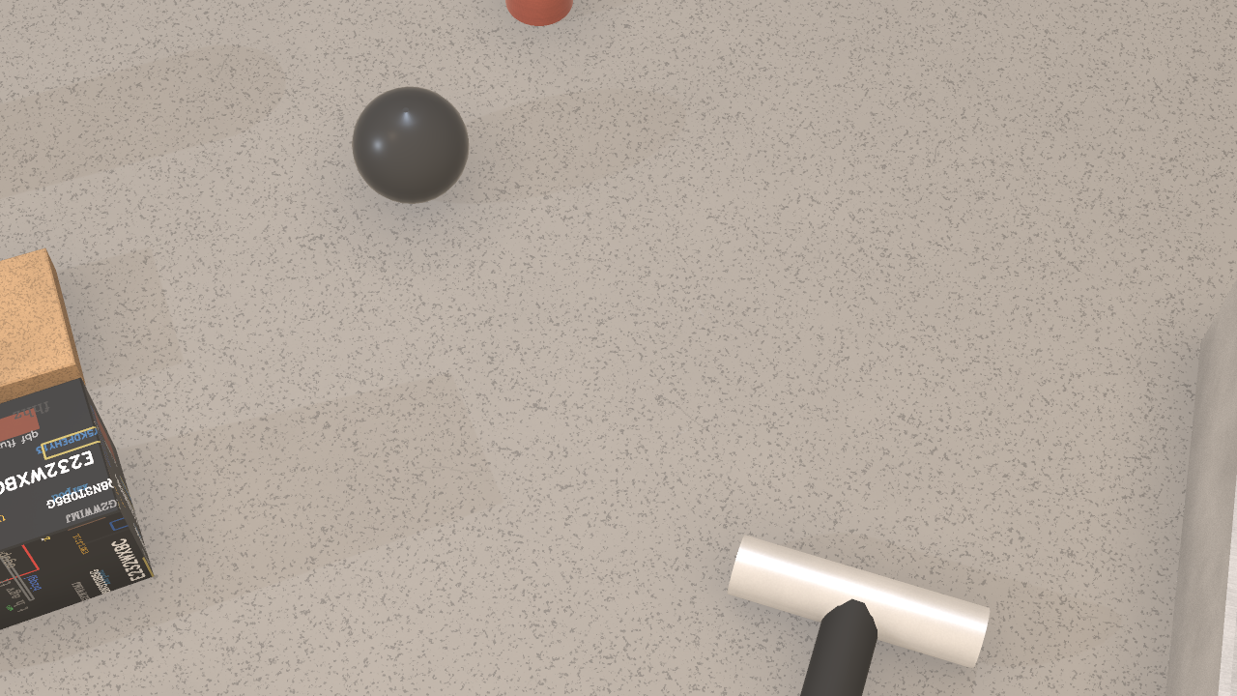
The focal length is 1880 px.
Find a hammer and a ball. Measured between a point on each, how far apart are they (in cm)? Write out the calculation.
Hammer: at (854, 614), depth ≈ 79.9 cm
Ball: at (410, 145), depth ≈ 88.5 cm
Offset across the image ≈ 28.9 cm
Depth offset = 88.5 - 79.9 = 8.6 cm
Total distance = √(offset across the image² + depth offset²) = √(28.9² + 8.6²) = 30.2 cm
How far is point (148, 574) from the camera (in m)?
0.83
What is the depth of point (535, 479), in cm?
85.7
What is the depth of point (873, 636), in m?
0.80
